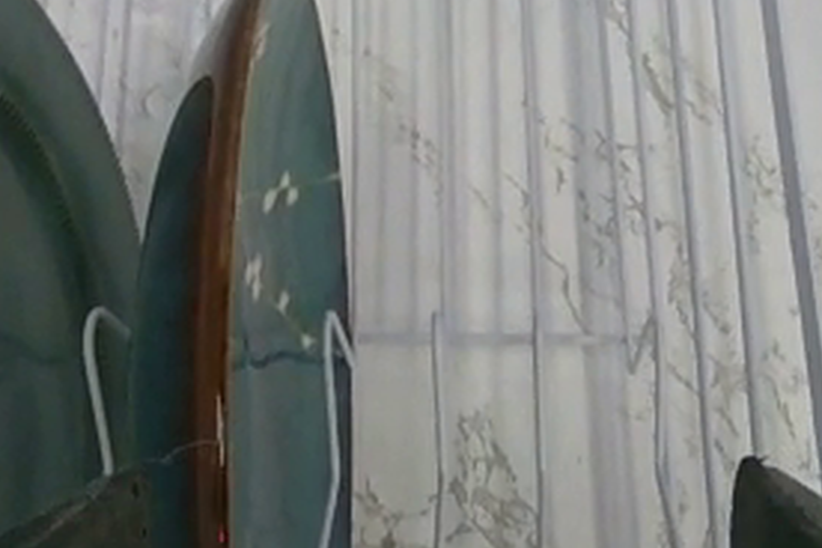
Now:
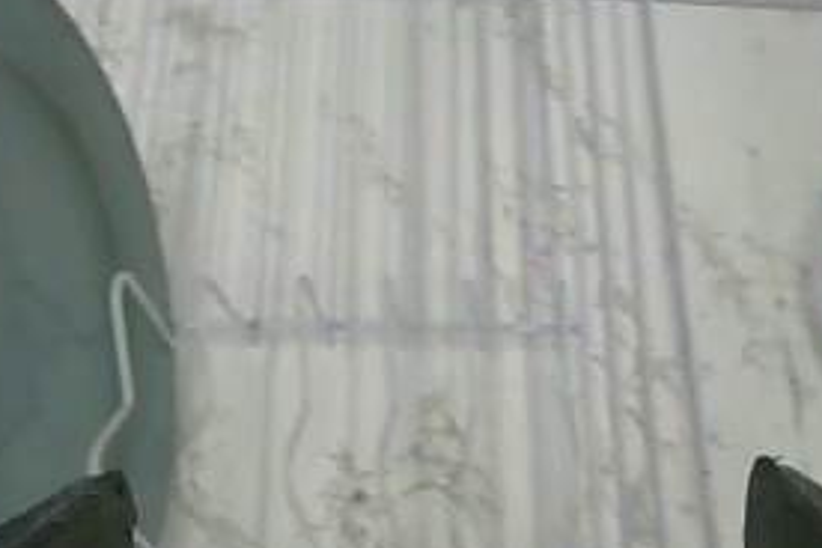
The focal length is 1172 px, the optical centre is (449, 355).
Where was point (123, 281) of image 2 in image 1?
[97, 317]
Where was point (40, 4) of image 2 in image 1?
out of view
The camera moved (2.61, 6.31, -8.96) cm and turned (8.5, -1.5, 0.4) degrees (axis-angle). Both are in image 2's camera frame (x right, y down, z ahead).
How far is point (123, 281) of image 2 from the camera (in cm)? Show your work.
Match in image 1: (97, 317)
Lens distortion: small
Without the rotation = (97, 317) rotated by (-8.5, 1.5, -0.4) degrees = (128, 493)
Disparity in y = 493 − 281 = 212 px
Pixels from centre = 493 − 355 = 138 px
Depth = (focal length × move down − pixels from centre × move ahead) ÷ disparity = (1172 × 6.31 − 138 × (-8.96)) ÷ 212 = (7395.32 − (-1236.48)) ÷ 212 = 8631.8 ÷ 212 = 40.7 cm
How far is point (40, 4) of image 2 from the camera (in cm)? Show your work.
Match in image 1: out of view, so can't triangulate
Depth ≈ 36.2 cm
